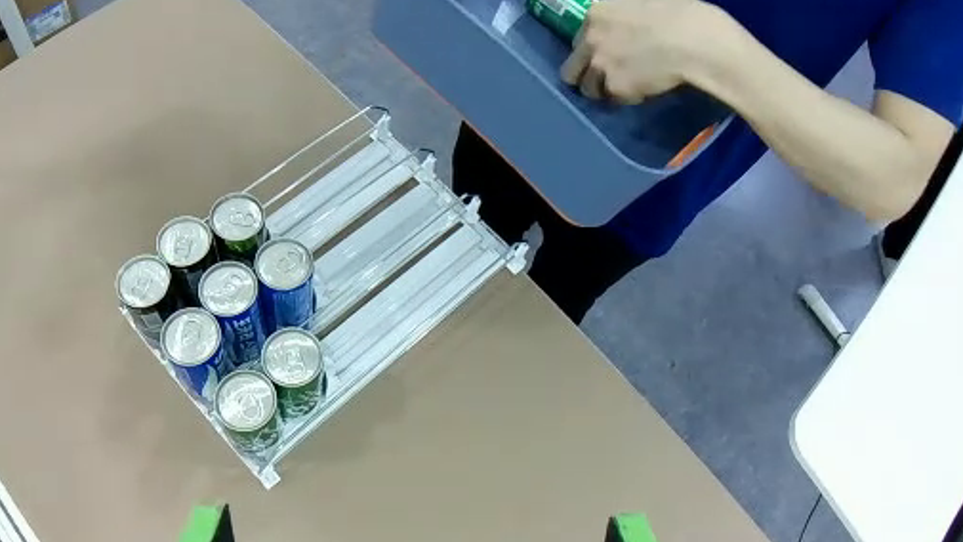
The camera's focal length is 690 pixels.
**Question:** In this image, is the blue POCARI SWEAT can at pixel 193,355 narrower than 2.3cm?
**Answer:** No

**Question:** What's the distance from my viewpoint to the blue POCARI SWEAT can at pixel 193,355? Answer in a sentence.
**Answer:** From the viewpoint of this photo, the blue POCARI SWEAT can at pixel 193,355 is 55.1cm away.

